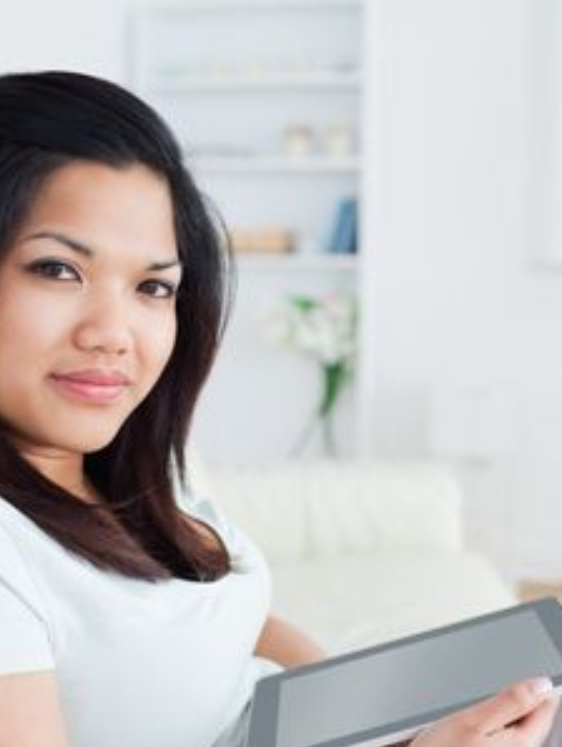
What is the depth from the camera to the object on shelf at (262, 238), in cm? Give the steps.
Opposite edges: (230, 240), (296, 240)
Actual size across the line of sight ≈ 19.7 cm
Size in pixels = 296 - 230 = 66 px
Focal length ≈ 1250 px
Distance = focal length * actual size / size in pixels = 1250 * 19.7 / 66 = 373.1 cm
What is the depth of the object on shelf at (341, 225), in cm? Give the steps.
Opposite edges: (344, 197), (342, 254)
Actual size across the line of sight ≈ 16.8 cm
Size in pixels = sqrt((344 - 342)^2 + (254 - 197)^2) = 57 px
Distance = focal length * actual size / size in pixels = 1250 * 16.8 / 57 = 368.4 cm
